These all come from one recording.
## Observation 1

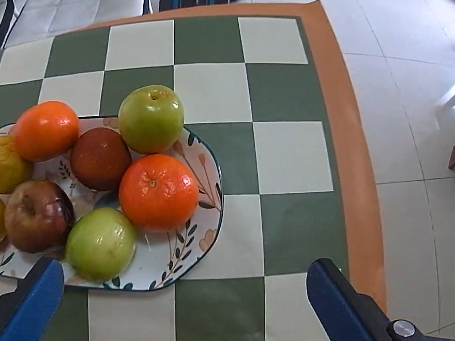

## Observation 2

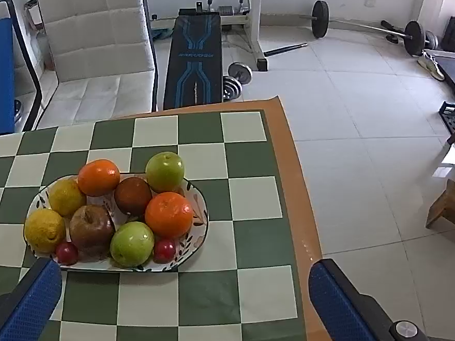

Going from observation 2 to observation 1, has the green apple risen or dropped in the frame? risen
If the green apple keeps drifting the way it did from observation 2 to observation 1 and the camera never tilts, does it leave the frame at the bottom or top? top
